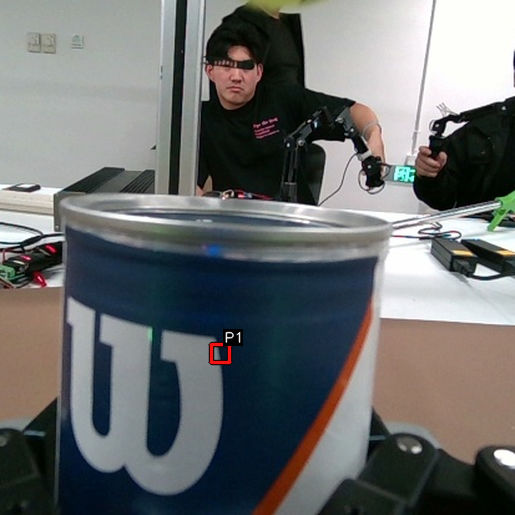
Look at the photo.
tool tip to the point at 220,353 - 9.0 cm
